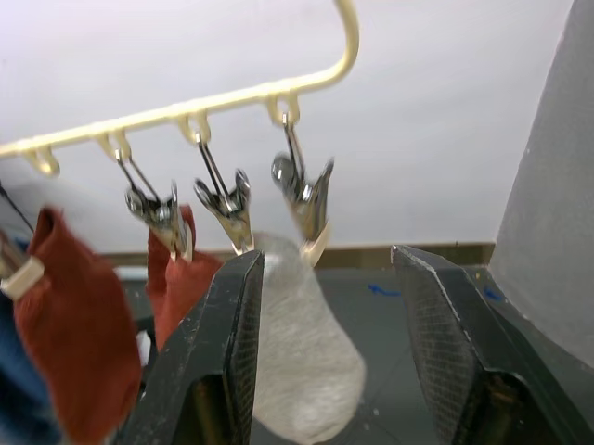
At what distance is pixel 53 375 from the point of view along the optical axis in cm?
23.1

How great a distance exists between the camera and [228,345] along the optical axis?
0.064 meters

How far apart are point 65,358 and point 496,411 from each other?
26.0 cm

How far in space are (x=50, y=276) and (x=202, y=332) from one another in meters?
0.202

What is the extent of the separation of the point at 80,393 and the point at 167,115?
197 mm

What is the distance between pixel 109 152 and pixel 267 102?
0.117m

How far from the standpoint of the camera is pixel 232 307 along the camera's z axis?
0.071 metres

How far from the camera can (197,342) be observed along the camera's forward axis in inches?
2.56

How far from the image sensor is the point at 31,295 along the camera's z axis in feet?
0.695

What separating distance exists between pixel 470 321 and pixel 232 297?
45 mm

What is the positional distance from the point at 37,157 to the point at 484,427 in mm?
268

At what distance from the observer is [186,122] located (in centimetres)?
21.0

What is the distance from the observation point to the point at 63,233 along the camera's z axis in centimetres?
22.9

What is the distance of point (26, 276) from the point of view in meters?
0.208

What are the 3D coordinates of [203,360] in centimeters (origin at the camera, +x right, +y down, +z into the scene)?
(-1.6, 2.3, 6.2)

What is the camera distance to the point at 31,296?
212mm

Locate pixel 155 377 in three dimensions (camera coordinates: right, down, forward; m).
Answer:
(-0.024, 0.026, 0.061)

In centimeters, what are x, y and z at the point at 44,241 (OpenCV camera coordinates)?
(-15.1, 1.1, 21.7)
